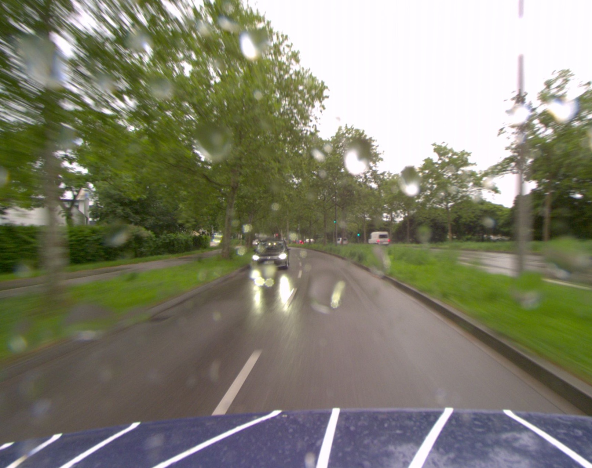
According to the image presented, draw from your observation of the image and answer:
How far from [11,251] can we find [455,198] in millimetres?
35550

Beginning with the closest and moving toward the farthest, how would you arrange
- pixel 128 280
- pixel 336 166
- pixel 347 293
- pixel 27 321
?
pixel 27 321 < pixel 347 293 < pixel 128 280 < pixel 336 166

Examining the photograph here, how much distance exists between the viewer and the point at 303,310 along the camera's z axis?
7.77 meters

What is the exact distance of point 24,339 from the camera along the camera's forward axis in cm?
604

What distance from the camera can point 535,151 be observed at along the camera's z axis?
20056 mm

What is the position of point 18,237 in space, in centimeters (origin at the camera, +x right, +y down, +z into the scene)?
(-1366, 20, 1864)

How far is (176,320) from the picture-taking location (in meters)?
7.89

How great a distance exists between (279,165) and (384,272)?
9762 millimetres

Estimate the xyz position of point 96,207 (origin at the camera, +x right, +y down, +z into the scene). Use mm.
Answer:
(-19905, -2652, 36938)

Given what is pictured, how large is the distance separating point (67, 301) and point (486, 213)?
4608 centimetres

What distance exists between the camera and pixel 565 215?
31583 mm

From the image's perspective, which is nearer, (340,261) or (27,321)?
(27,321)

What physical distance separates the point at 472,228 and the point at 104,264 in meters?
42.5

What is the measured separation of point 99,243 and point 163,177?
9986 millimetres

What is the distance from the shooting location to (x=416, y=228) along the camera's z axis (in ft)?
190

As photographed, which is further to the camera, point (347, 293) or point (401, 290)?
point (347, 293)

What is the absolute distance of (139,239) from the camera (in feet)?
97.9

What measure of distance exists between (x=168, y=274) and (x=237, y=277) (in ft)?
9.67

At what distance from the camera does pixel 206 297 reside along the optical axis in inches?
435

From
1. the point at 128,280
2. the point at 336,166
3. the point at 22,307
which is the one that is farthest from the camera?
the point at 336,166

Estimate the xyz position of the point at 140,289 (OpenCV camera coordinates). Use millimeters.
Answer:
(-4847, 1782, 11340)

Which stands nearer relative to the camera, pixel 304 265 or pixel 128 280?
pixel 128 280

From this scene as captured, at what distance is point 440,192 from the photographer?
33.9 metres
